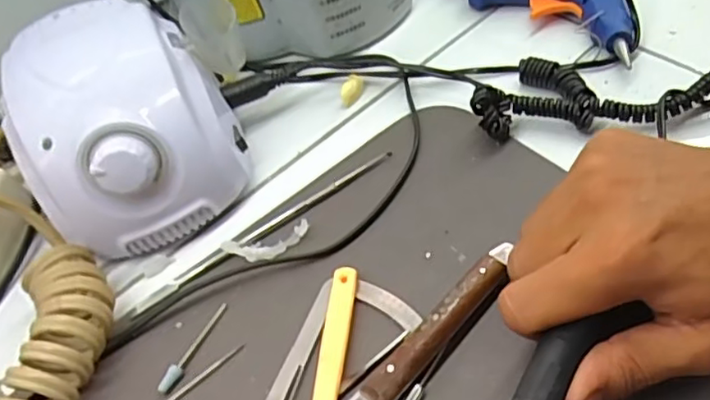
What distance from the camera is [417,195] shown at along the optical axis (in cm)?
35.1

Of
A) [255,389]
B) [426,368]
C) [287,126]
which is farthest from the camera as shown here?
[287,126]

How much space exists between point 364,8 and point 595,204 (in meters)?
0.251

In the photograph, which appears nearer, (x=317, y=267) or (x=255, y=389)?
(x=255, y=389)

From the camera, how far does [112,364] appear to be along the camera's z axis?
330 mm

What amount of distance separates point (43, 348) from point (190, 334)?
0.060m

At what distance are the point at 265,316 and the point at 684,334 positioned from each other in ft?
0.650

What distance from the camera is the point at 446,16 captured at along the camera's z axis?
1.554 feet

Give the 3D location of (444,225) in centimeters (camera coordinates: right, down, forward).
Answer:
(4.9, 1.4, 33.4)

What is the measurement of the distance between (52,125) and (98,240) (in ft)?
0.203

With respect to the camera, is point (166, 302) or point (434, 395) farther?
point (166, 302)

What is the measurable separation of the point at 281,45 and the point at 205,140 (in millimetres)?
127

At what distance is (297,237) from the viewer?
348 mm

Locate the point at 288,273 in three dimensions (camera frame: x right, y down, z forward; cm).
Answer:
(-3.3, 3.8, 33.8)

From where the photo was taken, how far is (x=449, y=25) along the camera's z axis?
46.5 cm

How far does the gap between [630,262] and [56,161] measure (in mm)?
280

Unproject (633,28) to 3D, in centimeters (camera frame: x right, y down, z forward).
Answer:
(18.5, -11.5, 38.8)

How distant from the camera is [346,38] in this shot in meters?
0.440

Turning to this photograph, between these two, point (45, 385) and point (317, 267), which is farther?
point (317, 267)

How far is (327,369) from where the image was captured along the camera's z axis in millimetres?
289

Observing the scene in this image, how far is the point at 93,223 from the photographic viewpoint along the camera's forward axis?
350mm

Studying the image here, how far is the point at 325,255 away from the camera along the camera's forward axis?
339mm

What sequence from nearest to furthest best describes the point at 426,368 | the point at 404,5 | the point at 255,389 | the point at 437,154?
the point at 426,368
the point at 255,389
the point at 437,154
the point at 404,5
